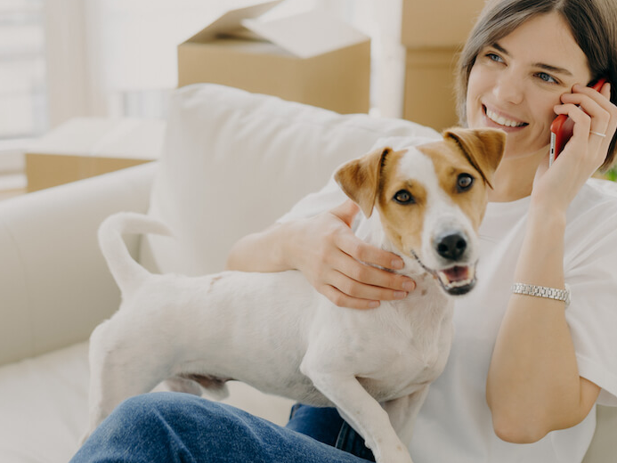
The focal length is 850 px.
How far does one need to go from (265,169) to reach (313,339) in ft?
1.84

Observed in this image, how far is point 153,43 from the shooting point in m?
3.50

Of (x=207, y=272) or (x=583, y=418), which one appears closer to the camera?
(x=583, y=418)

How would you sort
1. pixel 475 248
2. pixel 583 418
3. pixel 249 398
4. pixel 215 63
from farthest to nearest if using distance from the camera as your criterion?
pixel 215 63 → pixel 249 398 → pixel 583 418 → pixel 475 248

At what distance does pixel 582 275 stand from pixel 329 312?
34 centimetres

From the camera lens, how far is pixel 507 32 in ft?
4.14

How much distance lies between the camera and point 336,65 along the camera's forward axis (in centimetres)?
222

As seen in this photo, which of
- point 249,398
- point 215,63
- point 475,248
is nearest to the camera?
point 475,248

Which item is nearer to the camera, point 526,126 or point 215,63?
point 526,126

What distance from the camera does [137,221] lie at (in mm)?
1364

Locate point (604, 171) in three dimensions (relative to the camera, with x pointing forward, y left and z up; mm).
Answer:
(1343, -450, 93)

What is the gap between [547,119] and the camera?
4.10 feet

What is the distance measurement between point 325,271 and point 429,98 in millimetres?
1416

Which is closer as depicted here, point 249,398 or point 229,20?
point 249,398

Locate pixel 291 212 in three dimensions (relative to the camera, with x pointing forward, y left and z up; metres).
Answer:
(1.47, 0.03, 0.03)

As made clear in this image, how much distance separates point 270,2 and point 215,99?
71cm

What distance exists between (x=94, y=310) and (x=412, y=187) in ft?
3.46

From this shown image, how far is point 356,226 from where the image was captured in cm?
136

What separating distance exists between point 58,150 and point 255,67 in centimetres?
70

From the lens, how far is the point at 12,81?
351 cm

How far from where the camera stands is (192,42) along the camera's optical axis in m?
2.20

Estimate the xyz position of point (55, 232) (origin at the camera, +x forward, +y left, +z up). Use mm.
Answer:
(1782, 543, -3)

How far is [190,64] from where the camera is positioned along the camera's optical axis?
7.16 feet
